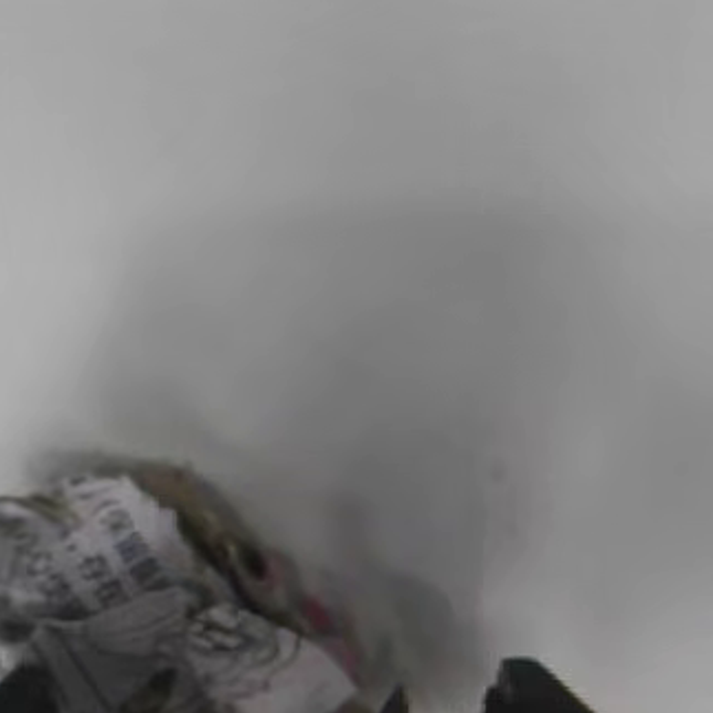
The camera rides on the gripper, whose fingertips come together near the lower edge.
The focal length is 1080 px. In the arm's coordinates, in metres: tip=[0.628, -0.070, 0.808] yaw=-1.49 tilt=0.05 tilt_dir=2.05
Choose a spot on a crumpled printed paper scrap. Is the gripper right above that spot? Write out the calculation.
Crumpled printed paper scrap: pixel (173, 667)
Going straight down, the gripper lands at: (265, 694)
Gap right in the picture ≈ -0.010 m
Gap up in the picture ≈ 0.002 m
Picture right, in the arm's axes = (cos(yaw), sin(yaw)) = (cos(-1.49), sin(-1.49)) = (0.081, -0.997)
Picture up, in the arm's axes = (-sin(yaw), cos(yaw)) = (0.997, 0.081)
Move = gap right × picture right + gap up × picture up = -0.010 × (0.081, -0.997) + 0.002 × (0.997, 0.081) = (0.001, 0.010) m
New position = tip + move = (0.628, -0.070) + (0.001, 0.010) = (0.629, -0.060) m
Length of the move = √(0.001² + 0.010²) = 0.010 m
Lined up (within 0.02 m)? 0.010 < 0.02, so yes
